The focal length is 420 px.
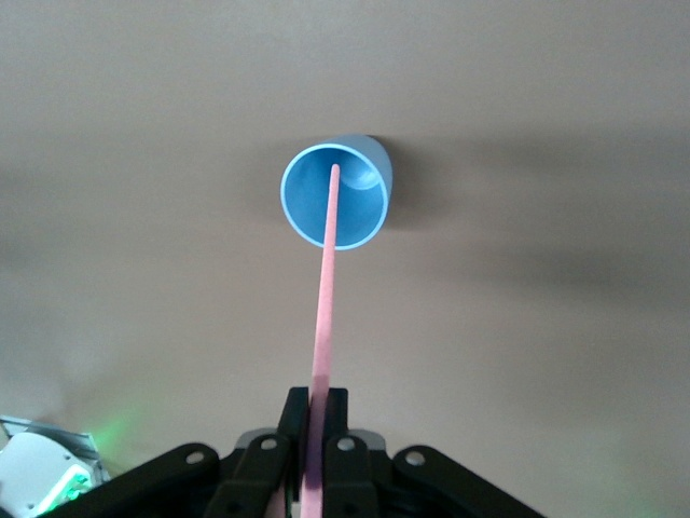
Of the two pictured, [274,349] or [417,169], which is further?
[274,349]

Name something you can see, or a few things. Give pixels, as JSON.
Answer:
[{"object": "blue cup", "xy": [367, 173]}, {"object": "chopstick", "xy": [325, 313]}]

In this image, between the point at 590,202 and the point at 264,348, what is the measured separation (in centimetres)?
38.7

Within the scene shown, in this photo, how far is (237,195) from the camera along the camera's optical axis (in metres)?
0.433

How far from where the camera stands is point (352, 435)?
12.1cm

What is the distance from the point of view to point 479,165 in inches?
14.42

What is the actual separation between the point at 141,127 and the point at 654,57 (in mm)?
452

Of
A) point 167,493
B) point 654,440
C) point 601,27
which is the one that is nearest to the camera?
point 167,493

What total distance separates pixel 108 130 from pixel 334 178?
28.1 centimetres

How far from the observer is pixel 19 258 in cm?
54.5

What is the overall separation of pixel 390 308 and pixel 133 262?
316 mm

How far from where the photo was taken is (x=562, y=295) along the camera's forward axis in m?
0.404

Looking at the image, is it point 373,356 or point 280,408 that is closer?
point 373,356

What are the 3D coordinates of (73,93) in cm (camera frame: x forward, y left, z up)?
(42.1, 27.9, 17.0)

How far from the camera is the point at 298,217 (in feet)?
1.057

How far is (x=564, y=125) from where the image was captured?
338 mm

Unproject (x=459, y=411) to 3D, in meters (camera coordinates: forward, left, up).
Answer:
(0.499, -0.134, -0.181)

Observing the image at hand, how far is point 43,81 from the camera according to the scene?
16.61 inches
